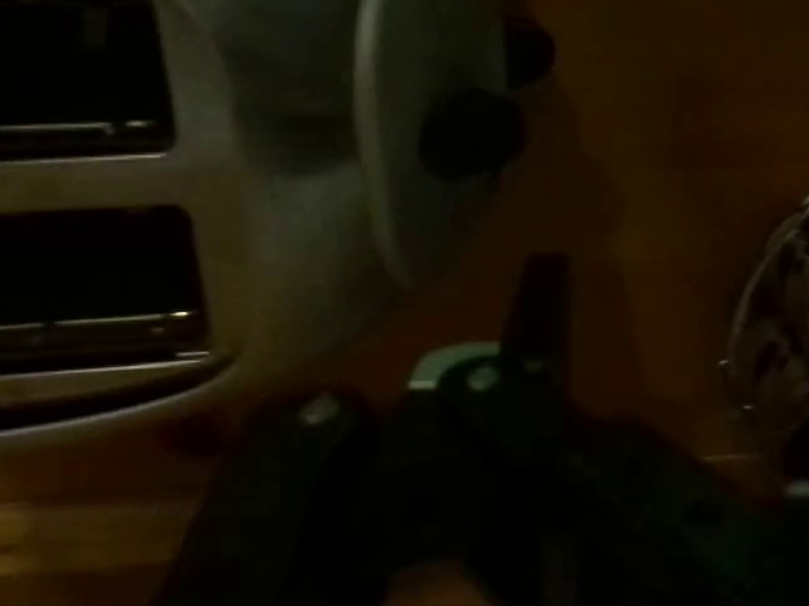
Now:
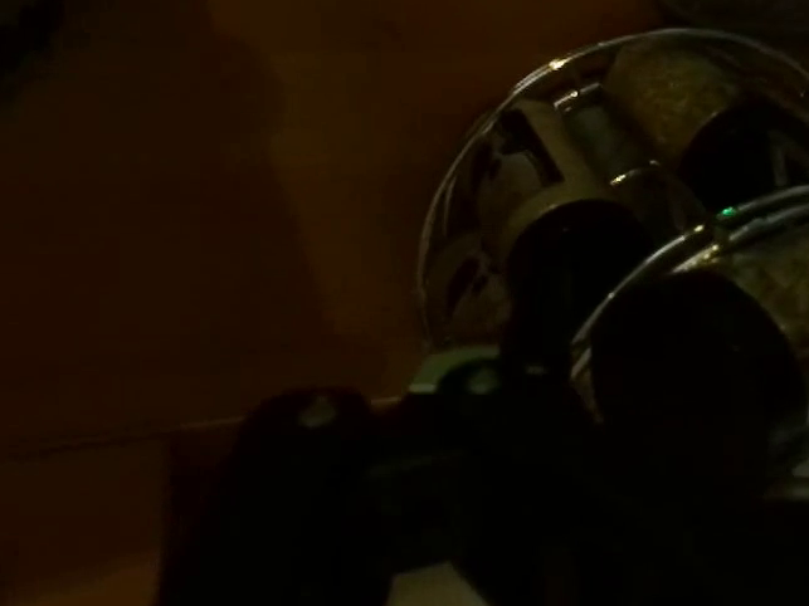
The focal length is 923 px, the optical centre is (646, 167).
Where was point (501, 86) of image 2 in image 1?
[799, 195]
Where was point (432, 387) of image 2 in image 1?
on the gripper
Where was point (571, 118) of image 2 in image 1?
out of view
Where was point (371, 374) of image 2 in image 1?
[682, 434]
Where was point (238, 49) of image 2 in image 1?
[599, 169]
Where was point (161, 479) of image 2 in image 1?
hidden
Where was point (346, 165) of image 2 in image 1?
[672, 259]
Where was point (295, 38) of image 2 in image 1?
[640, 160]
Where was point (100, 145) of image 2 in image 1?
[499, 242]
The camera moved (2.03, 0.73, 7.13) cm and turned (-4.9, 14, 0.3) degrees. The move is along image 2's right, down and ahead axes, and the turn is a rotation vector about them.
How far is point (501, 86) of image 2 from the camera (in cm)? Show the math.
In image 1: (799, 195)
Lens distortion: small
With the camera's turn undone = (799, 195) rotated by (4.9, -14, -0.3) degrees = (572, 116)
Shift in x = 572 − 501 = 71 px
Pixels from centre = 572 − 646 = -74 px
Depth = (focal length × move right − pixels from centre × move ahead) / shift = (923 × 2.03 − (-74) × 7.13) / 71 = (1873.69 − (-527.62)) / 71 = 2401.31 / 71 = 33.8 cm
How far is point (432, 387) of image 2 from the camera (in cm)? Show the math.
In image 1: it moves with the camera, so can't triangulate
Estimated depth ≈ 11.6 cm
